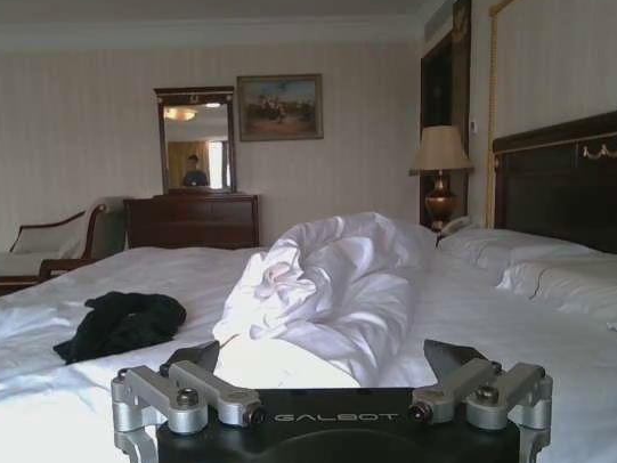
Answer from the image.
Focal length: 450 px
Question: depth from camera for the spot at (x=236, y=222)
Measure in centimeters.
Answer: 393.1 centimeters.

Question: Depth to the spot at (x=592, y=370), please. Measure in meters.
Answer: 0.889 meters.

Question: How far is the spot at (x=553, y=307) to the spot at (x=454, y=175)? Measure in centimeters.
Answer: 217.4 centimeters.

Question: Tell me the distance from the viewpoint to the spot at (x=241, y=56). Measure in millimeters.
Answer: 4244 millimeters.

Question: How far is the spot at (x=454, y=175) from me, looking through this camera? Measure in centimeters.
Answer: 336.0 centimeters.

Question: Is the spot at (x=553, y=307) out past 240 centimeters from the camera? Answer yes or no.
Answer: No.

